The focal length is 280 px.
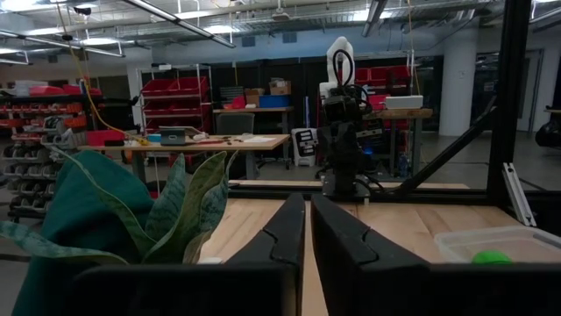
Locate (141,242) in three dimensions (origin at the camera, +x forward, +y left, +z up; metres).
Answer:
(0.234, 0.117, -0.068)

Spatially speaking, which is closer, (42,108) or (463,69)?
(42,108)

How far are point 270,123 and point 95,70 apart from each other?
3362mm

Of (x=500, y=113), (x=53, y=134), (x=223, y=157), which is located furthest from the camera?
(x=53, y=134)

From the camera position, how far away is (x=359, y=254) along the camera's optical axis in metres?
0.063

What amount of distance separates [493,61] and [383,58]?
86.50 inches

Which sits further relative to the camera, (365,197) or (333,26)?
(333,26)

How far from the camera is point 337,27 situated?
15.738 ft

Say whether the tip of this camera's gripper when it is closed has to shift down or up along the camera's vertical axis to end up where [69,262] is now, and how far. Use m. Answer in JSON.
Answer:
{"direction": "down", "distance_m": 0.048}

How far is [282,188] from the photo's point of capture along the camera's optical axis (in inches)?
33.46

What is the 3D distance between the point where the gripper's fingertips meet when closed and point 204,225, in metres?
0.169

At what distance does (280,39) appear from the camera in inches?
196.34

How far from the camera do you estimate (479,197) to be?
27.88 inches

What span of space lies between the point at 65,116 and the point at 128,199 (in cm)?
312.2

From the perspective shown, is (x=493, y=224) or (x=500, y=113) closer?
(x=493, y=224)

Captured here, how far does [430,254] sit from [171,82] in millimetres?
4970

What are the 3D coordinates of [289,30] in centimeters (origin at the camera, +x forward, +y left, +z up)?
(489.3, -12.4, 225.4)

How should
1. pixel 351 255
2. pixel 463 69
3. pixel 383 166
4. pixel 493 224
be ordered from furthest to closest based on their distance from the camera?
pixel 463 69, pixel 383 166, pixel 493 224, pixel 351 255

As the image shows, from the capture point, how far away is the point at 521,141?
531.5 centimetres

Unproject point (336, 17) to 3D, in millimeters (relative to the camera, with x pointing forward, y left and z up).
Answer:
(4712, -895, 2380)

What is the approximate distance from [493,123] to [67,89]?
3559 mm

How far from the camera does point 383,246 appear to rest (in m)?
0.065

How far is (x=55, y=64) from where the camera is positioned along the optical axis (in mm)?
4892

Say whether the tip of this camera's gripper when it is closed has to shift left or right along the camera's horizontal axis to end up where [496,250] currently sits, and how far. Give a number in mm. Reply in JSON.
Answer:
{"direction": "right", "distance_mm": 320}

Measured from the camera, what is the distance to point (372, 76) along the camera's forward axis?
3.616 meters

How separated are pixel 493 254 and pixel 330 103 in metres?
0.398

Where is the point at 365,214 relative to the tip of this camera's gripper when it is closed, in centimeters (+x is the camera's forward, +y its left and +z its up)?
(56.8, -18.7, -10.9)
